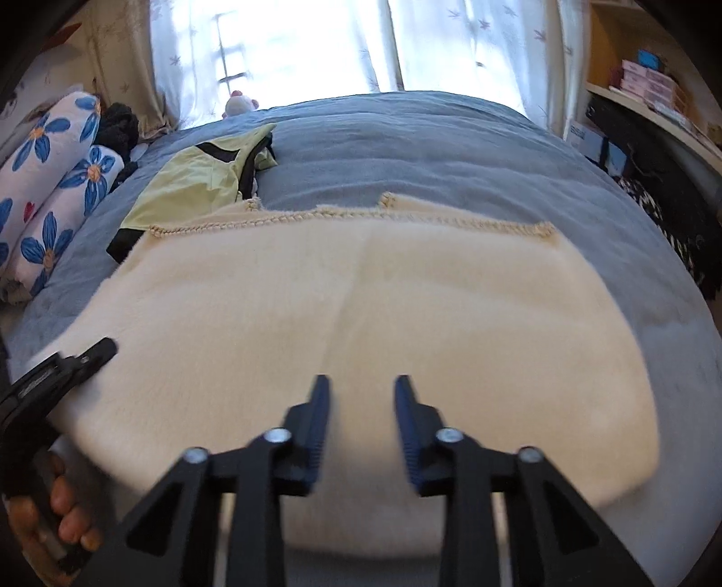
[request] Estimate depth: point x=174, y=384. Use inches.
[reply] 6.0 inches
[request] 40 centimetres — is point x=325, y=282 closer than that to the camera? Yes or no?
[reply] Yes
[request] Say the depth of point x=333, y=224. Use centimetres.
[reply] 25.0 centimetres
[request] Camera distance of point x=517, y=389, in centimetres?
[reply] 14.5 centimetres
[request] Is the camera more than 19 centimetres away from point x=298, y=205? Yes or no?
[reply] Yes
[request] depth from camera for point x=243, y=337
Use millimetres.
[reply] 170 millimetres
